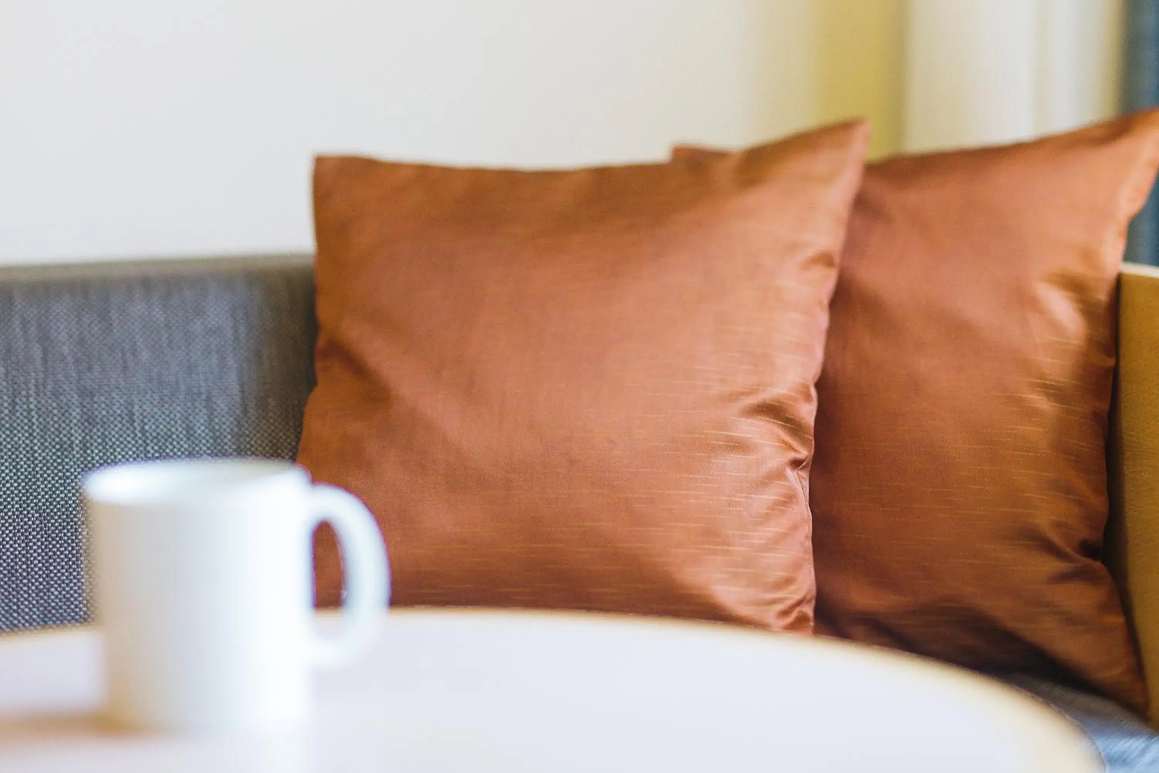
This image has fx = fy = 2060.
Which one is more in the foreground, the mug handle or the copper colored throw pillow located at column 582, row 378?
Answer:
The mug handle.
Can you estimate how wide the white ceramic mug located at column 221, row 589 actually is?
Answer:
4.5 inches.
Please tell me the depth of the mug rim as seen from the camera.
Answer:
33.0 inches.
Figure out the length of the mug rim.
Answer:
3.6 inches.
Along whichever side is longest, how long is the mug handle?
Answer:
2.6 inches.
what depth is the white ceramic mug located at column 221, row 589 at
Answer:
31.3 inches.
